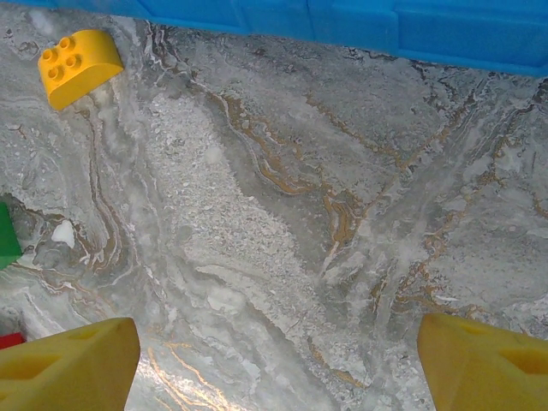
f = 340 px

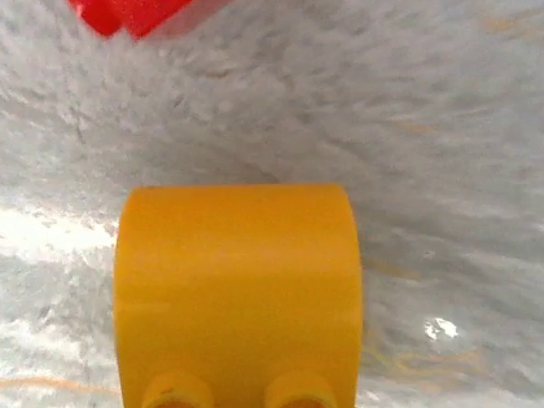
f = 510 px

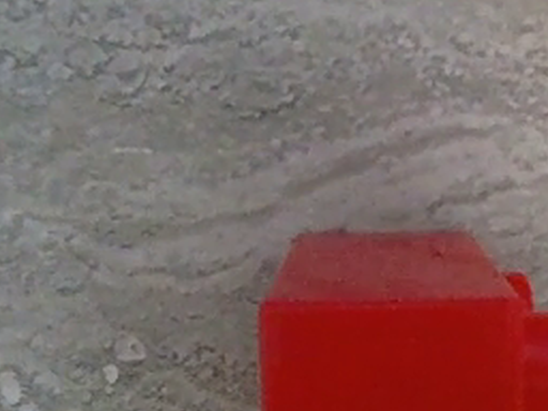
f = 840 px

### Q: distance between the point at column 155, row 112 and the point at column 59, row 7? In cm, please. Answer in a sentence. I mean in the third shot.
Measured in 3D, the distance from the point at column 155, row 112 to the point at column 59, row 7 is 1.4 cm.

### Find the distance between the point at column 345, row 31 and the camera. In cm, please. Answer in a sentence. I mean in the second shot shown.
The range from the camera to the point at column 345, row 31 is 8.8 cm.

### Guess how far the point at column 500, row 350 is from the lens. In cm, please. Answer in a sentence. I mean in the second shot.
From the lens, the point at column 500, row 350 is about 10.7 cm away.

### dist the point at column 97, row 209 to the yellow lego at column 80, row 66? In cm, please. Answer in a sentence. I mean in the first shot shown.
Measured point to point, the point at column 97, row 209 and the yellow lego at column 80, row 66 are 10.1 cm apart.

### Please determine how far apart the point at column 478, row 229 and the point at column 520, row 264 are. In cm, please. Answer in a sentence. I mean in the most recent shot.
The direct distance between the point at column 478, row 229 and the point at column 520, row 264 works out to 0.6 cm.

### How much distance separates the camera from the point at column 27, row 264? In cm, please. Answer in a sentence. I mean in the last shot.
Looking through the camera, the point at column 27, row 264 is about 9.4 cm away.

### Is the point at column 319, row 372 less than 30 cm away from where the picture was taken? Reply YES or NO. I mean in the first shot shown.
YES.

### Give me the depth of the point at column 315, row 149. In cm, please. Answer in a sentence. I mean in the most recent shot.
The camera is separated from the point at column 315, row 149 by 9.0 cm.

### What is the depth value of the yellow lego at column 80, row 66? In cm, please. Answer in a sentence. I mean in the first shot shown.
The range from the camera to the yellow lego at column 80, row 66 is 23.2 cm.

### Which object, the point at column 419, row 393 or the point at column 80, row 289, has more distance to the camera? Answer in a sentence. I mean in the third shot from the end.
Between the point at column 419, row 393 and the point at column 80, row 289, the more distant from the lens is the point at column 80, row 289.

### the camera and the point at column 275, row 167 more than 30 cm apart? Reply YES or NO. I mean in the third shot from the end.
NO.

